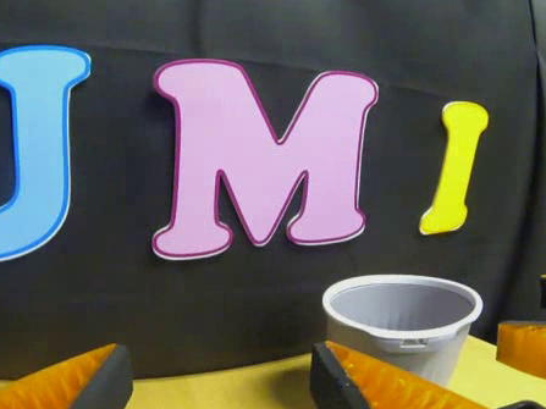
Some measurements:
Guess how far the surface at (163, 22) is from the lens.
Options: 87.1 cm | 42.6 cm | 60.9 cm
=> 42.6 cm
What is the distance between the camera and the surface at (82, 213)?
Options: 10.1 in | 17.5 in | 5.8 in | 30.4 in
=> 17.5 in
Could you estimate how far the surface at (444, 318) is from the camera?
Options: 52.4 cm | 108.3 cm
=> 52.4 cm
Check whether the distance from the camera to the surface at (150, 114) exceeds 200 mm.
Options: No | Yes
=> Yes
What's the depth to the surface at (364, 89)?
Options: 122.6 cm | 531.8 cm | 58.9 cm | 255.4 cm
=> 58.9 cm
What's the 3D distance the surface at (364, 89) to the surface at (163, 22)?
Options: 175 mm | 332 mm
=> 332 mm
